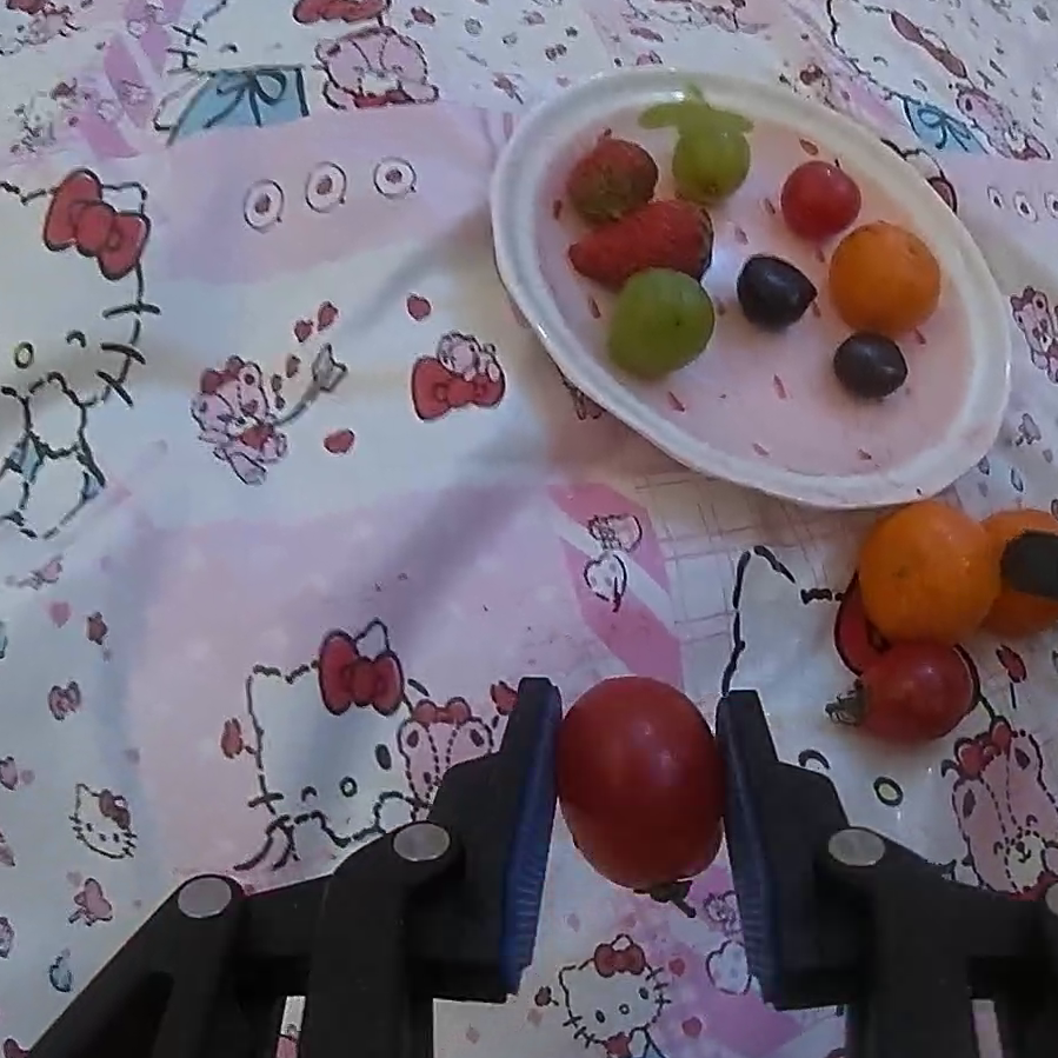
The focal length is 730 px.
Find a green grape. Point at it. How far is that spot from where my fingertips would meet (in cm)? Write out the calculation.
Where the fingertips would meet: at (635, 714), depth ≈ 13.1 cm
Green grape: at (666, 313), depth ≈ 20.6 cm
Forward = object depth - fingertip depth = 20.6 - 13.1 = 7.5 cm
Right of the fingertips ≈ 0.9 cm
Down from the fingertips ≈ -9.7 cm
Total distance = sqrt(forward^2 + right^2 + down^2) = sqrt(7.5^2 + 0.9^2 + (-9.7)^2) = 12.3 cm
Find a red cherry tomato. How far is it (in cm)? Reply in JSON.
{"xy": [640, 765], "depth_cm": 10.7}
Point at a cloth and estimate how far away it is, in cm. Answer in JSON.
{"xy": [150, 430], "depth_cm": 17.4}
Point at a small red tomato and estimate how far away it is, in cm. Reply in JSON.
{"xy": [817, 197], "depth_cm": 25.8}
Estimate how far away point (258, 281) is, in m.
0.195
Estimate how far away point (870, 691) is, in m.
0.188
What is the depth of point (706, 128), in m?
0.252
